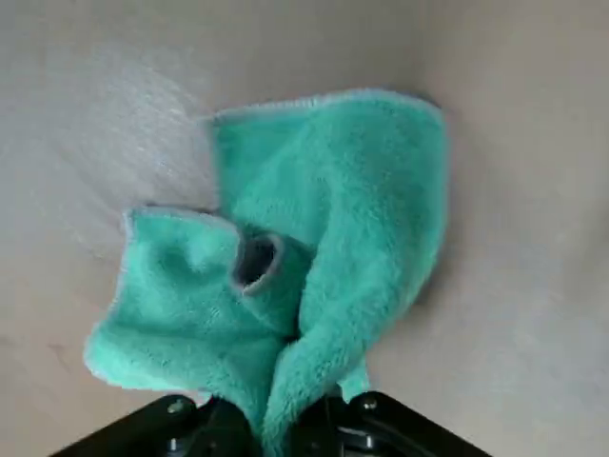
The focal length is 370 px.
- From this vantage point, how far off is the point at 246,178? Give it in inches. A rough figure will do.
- 7 inches.
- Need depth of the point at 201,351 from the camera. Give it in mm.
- 152 millimetres.
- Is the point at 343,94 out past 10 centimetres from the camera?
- Yes.
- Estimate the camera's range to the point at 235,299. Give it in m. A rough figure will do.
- 0.17 metres.
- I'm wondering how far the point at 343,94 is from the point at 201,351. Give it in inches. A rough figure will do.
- 5 inches.
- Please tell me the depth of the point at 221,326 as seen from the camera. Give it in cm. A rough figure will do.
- 17 centimetres.
